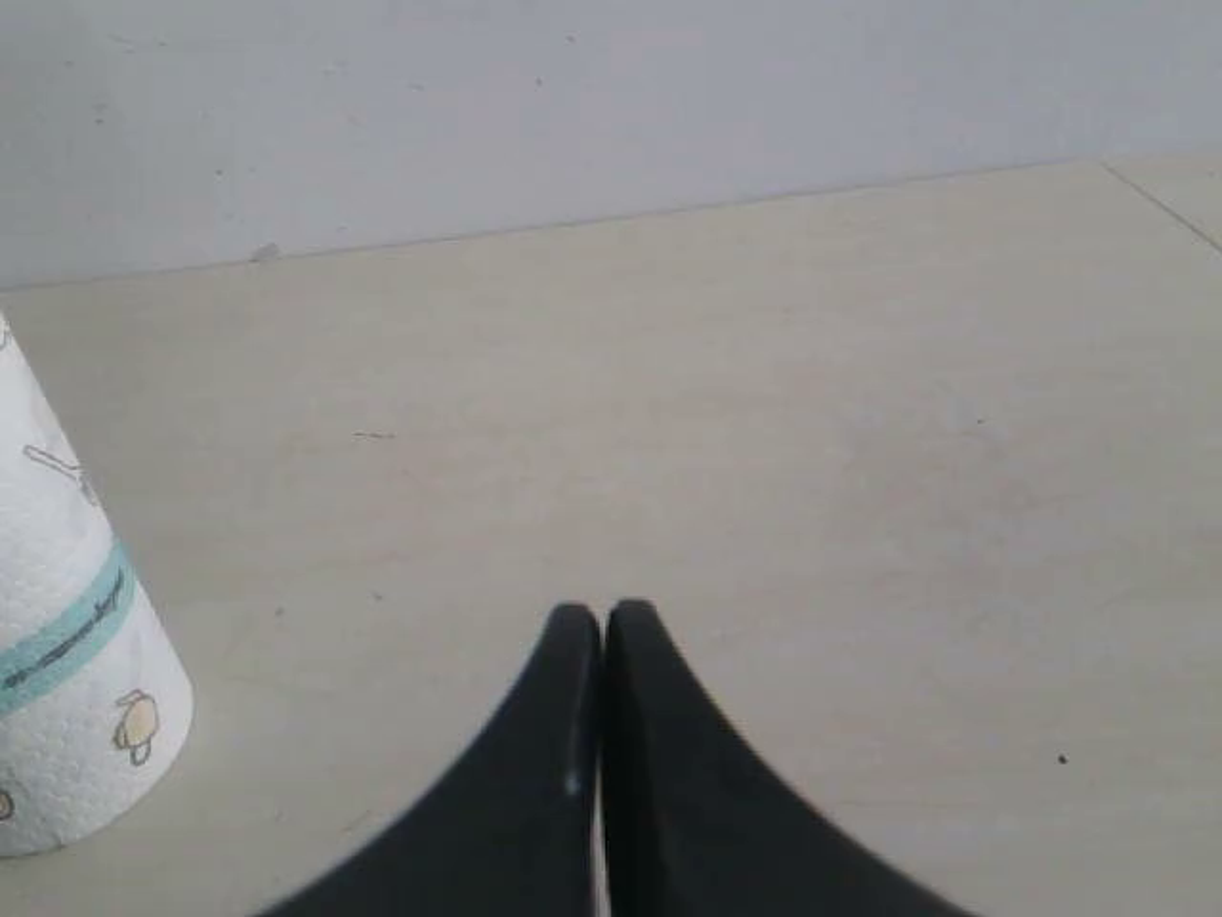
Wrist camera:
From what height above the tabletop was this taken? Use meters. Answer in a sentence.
It's 0.268 m up.

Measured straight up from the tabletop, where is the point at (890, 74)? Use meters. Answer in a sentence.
It's 0.079 m up.

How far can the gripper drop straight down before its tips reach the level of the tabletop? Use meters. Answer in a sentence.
The tips are 0.174 m up.

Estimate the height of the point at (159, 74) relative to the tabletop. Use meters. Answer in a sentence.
Its height is 0.133 m.

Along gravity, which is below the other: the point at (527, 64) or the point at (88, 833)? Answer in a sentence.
It's the point at (88, 833).

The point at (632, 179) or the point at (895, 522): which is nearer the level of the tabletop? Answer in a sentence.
It's the point at (895, 522).

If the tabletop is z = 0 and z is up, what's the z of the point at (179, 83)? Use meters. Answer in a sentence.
Its height is 0.126 m.

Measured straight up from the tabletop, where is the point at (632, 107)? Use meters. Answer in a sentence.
It's 0.078 m up.

